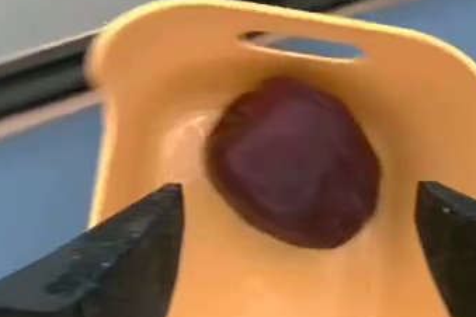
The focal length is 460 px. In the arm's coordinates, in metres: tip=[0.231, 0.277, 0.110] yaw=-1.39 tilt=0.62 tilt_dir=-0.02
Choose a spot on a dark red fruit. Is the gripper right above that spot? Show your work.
Dark red fruit: at (295, 177)
Where the gripper would land: (270, 217)
Error right in the image ≈ 0.009 m
Error up in the image ≈ 0.015 m
Image right, in the arm's axes = (cos(yaw), sin(yaw)) = (cos(-1.39), sin(-1.39)) = (0.180, -0.984)
Image up, in the arm's axes = (-sin(yaw), cos(yaw)) = (0.984, 0.180)
Move = error right · image right + error up · image up = 0.009 · (0.180, -0.984) + 0.015 · (0.984, 0.180) = (0.016, -0.006) m
Goal = tip + move = (0.231, 0.277) + (0.016, -0.006) = (0.247, 0.271) m
Length of the move = √(0.016² + (-0.006)²) = 0.017 m
Lined up (within 0.02 m)? 0.017 < 0.02, so yes
